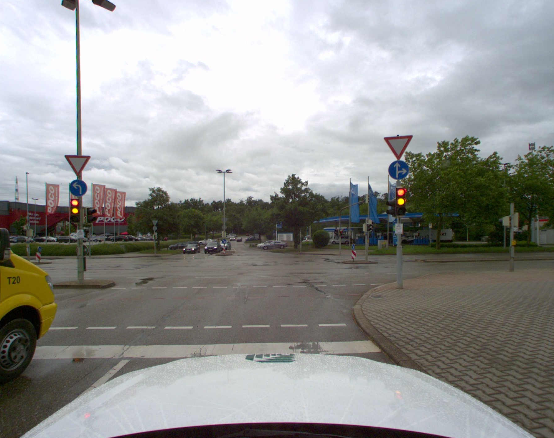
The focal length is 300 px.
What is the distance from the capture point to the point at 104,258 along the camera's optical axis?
33.7 m

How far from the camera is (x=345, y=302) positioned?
7474 millimetres

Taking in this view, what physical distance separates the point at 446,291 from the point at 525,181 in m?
36.9

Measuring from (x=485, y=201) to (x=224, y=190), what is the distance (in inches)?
1090

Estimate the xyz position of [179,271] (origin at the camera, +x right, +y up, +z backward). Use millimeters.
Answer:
(-5251, -2789, -15679)

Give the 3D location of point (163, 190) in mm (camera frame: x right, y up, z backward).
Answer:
(-17355, 4168, -45342)

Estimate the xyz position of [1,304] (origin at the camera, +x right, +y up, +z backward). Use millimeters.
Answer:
(-2947, -901, -3043)

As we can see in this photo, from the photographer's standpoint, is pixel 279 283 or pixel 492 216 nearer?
pixel 279 283

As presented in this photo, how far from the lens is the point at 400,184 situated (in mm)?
36568

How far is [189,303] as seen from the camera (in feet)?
23.9

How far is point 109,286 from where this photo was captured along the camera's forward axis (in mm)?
10355

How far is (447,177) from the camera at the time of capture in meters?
31.1

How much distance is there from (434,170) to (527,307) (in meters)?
31.4

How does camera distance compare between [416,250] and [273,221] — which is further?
[273,221]

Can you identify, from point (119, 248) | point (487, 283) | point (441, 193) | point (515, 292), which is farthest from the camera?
point (119, 248)

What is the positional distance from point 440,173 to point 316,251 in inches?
675

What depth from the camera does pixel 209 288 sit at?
32.6 feet

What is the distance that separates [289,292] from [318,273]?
5.25 m

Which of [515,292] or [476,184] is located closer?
[515,292]

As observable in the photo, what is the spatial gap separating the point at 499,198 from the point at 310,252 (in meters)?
20.5

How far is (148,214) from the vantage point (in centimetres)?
4166

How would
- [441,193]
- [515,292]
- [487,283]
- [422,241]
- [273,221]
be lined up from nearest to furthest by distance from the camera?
[515,292] < [487,283] < [441,193] < [273,221] < [422,241]

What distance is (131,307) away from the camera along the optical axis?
22.4ft
